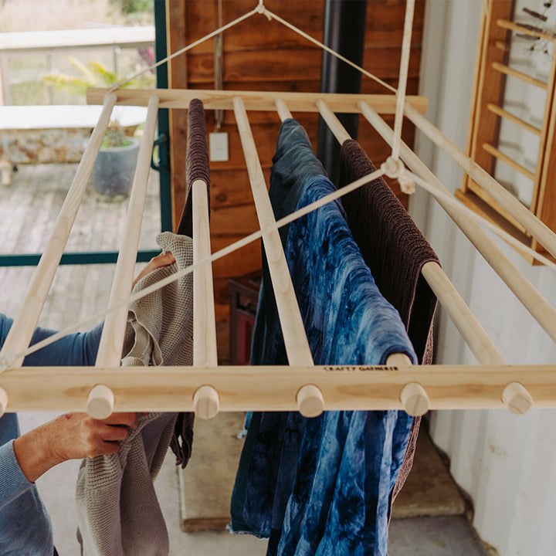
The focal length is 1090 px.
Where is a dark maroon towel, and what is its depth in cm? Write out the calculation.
Location: (391, 260)
Endpoints: (357, 143), (398, 492)
Size in pixels = sqrt((398 - 357)^2 + (492 - 143)^2) = 351 px
Real size ≈ 57.6 cm
Depth = focal length * real size / size in pixels = 1090 * 57.6 / 351 = 178.9 cm
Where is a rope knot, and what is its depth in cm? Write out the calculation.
Location: (398, 174)
Endpoints: (386, 159), (414, 192)
Size in pixels = sqrt((414 - 386)^2 + (192 - 159)^2) = 43 px
Real size ≈ 6.0 cm
Depth = focal length * real size / size in pixels = 1090 * 6.0 / 43 = 152.1 cm
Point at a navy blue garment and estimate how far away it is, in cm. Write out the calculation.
Location: (273, 350)
Endpoints: (258, 533), (292, 119)
Size in pixels = sqrt((292 - 258)^2 + (533 - 119)^2) = 415 px
Real size ≈ 80.3 cm
Depth = focal length * real size / size in pixels = 1090 * 80.3 / 415 = 210.9 cm
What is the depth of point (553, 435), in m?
2.762
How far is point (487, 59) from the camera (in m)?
2.923
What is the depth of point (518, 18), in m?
2.868
